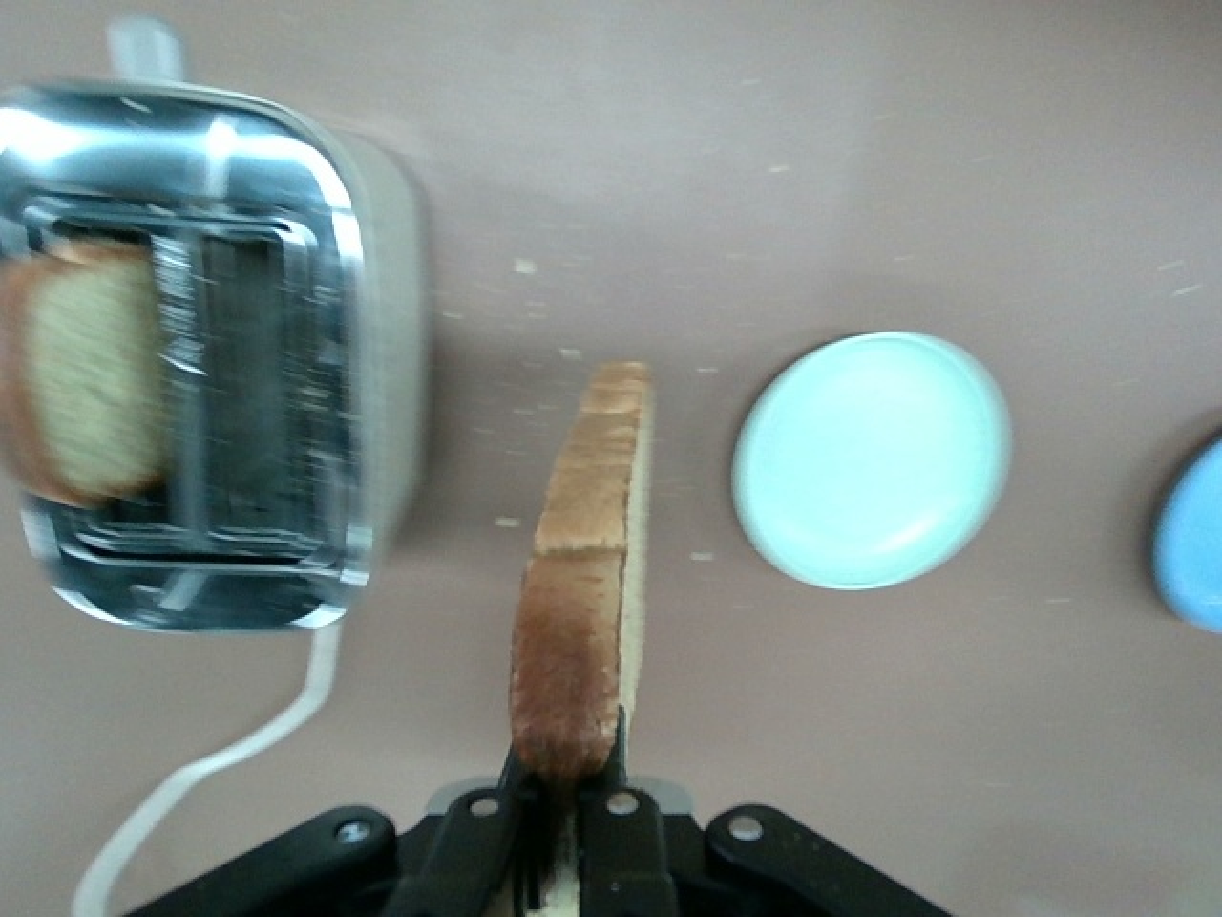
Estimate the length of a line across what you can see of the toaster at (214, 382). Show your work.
Actual span ~ 24.3 cm
Opposite edges: (214, 90), (214, 629)
Apparent span = 629 - 90 = 539 px
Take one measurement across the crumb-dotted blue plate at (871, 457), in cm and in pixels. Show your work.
Actual span ~ 19.8 cm
Opposite edges: (871, 335), (871, 587)
Apparent span = 587 - 335 = 252 px
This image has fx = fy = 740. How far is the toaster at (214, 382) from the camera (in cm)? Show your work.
Depth = focal length * actual span / apparent span = 740 * 24.3 / 539 = 33.4 cm
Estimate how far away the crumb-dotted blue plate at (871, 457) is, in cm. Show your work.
Depth = focal length * actual span / apparent span = 740 * 19.8 / 252 = 58.1 cm
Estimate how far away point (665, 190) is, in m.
0.489
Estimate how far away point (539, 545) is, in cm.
14.2
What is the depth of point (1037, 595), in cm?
61.7
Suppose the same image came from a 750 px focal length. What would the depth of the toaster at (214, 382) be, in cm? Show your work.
Depth = focal length * actual span / apparent span = 750 * 24.3 / 539 = 33.8 cm
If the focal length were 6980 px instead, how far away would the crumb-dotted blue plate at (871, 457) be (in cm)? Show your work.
Depth = focal length * actual span / apparent span = 6980 * 19.8 / 252 = 548.4 cm
